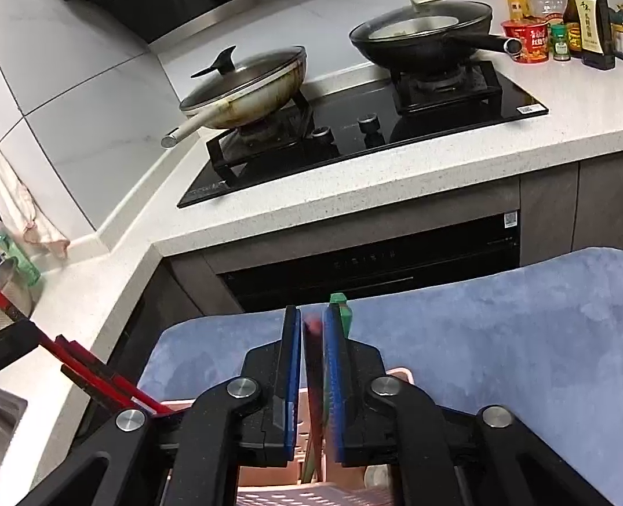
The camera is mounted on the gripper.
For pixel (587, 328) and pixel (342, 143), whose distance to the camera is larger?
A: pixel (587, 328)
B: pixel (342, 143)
B
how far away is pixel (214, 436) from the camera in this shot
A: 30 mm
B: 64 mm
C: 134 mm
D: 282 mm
B
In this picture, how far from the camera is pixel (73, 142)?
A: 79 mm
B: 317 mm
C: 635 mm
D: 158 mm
C
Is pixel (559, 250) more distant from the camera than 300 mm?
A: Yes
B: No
A
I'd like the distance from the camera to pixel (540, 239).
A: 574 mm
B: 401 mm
A
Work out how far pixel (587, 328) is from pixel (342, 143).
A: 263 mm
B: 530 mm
B
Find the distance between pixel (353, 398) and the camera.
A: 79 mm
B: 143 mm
A
